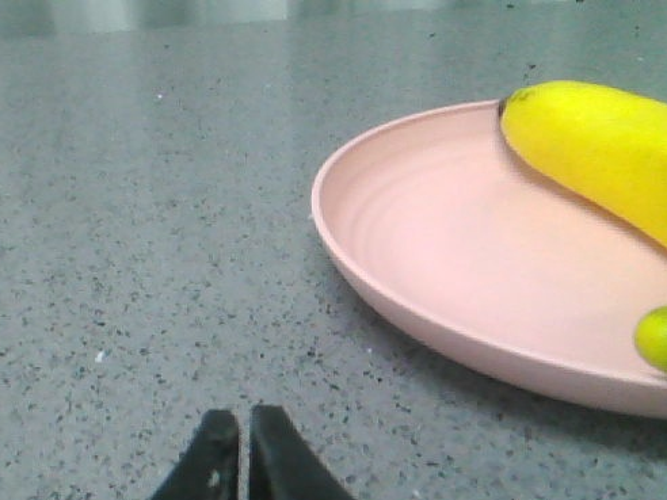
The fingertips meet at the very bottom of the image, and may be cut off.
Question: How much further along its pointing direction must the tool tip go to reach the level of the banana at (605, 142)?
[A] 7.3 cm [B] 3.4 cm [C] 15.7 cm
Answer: C

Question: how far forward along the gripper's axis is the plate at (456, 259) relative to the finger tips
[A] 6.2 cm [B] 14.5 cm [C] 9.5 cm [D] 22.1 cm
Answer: B

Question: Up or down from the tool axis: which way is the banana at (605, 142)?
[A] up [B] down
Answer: A

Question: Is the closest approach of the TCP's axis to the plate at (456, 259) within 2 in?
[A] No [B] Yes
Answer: A

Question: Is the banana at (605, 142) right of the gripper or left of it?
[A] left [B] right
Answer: B

